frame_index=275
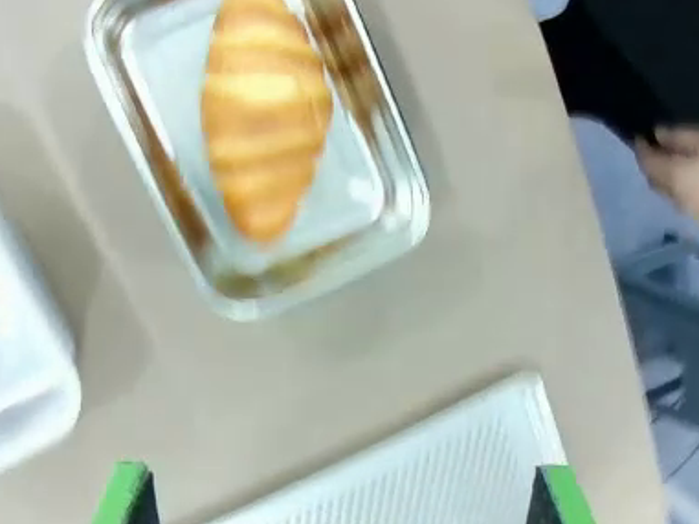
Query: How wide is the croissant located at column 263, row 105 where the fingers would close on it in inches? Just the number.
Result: 2.6
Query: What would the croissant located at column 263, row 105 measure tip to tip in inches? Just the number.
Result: 5.0
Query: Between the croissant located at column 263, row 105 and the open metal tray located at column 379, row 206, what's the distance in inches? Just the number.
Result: 4.0
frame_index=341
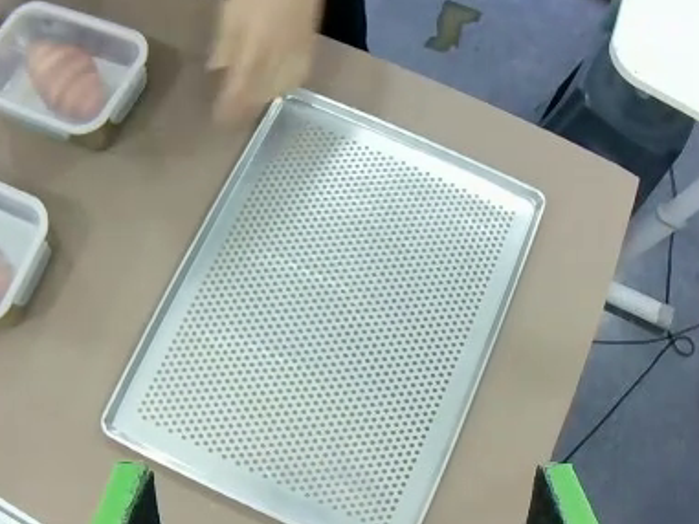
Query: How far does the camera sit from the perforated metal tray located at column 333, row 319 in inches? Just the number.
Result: 24.9
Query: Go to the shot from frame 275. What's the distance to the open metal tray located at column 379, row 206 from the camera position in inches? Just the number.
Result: 15.2
